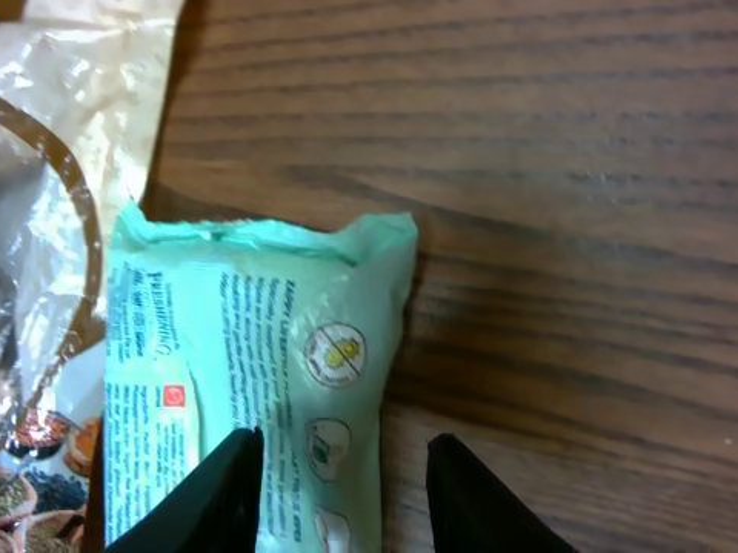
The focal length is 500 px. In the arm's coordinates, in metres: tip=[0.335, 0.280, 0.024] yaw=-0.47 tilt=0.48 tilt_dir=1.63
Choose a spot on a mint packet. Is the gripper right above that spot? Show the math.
Mint packet: pixel (248, 338)
Spot straight below the gripper: (361, 439)
Gap right in the picture ≈ -0.024 m
Gap up in the picture ≈ 0.020 m
Picture right, in the arm's axes = (cos(yaw), sin(yaw)) = (cos(-0.47), sin(-0.47)) = (0.892, -0.453)
Picture up, in the arm's axes = (-sin(yaw), cos(yaw)) = (0.453, 0.892)
Move = gap right × picture right + gap up × picture up = -0.024 × (0.892, -0.453) + 0.020 × (0.453, 0.892) = (-0.012, 0.029) m
Target = tip + move = (0.335, 0.280) + (-0.012, 0.029) = (0.323, 0.309) m
Length of the move = √((-0.012)² + 0.029²) = 0.031 m
Lined up (within 0.02 m)? 0.031 ≥ 0.02, so no
